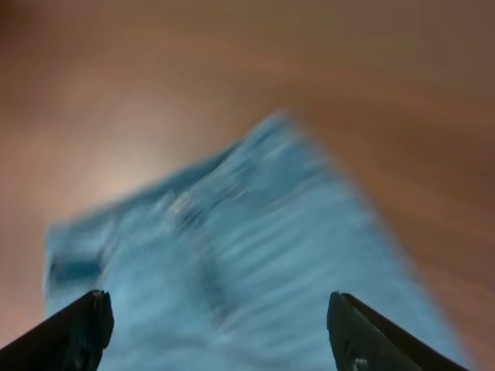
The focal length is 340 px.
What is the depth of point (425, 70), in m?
0.425
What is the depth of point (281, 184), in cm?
43.8
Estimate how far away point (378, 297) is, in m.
0.367
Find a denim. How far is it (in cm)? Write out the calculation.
Position in the image: (221, 254)
Endpoints: (47, 253), (389, 237)
Size in pixels = √((389 − 47)² + (253 − 237)²) = 342 px
True size ≈ 43.8 cm
Distance from the camera = focal length × true size ÷ size in pixels = 340 × 43.8 ÷ 342 = 43.5 cm
